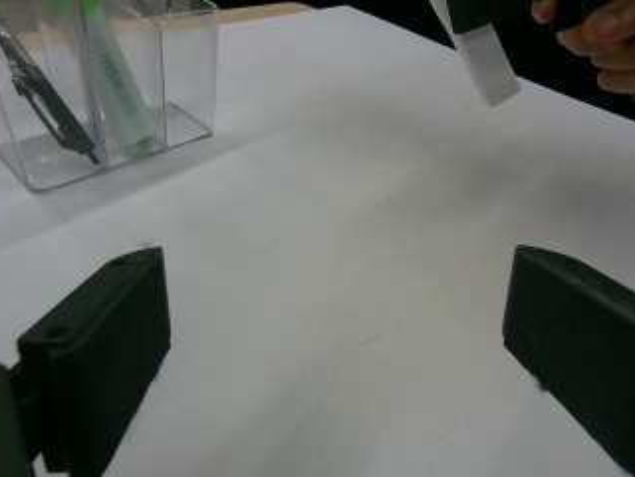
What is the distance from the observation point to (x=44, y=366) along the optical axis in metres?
0.059

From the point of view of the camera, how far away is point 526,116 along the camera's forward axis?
44.7 cm

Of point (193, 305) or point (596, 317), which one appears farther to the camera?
point (193, 305)

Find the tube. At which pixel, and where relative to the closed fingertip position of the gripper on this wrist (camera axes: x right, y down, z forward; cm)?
[491, 64], offset (9.8, -11.2, 14.6)

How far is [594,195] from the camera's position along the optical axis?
349 mm

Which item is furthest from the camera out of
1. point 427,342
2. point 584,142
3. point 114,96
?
point 584,142

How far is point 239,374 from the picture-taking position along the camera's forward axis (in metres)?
0.179

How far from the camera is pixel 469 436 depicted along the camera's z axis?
0.178 m

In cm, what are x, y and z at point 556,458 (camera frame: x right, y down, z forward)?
(9.8, 9.0, 17.9)

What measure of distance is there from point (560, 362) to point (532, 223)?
0.242 metres

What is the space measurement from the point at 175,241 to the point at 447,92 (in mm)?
350

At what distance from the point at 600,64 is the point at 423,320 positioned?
187mm

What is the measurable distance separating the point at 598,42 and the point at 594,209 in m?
0.138

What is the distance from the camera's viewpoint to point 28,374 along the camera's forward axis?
2.35 inches

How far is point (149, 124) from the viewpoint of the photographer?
0.855 feet

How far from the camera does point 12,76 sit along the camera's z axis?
0.626ft

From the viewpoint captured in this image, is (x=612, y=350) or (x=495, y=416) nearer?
(x=612, y=350)

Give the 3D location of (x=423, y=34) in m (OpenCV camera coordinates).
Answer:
(0.162, -0.311, 0.661)
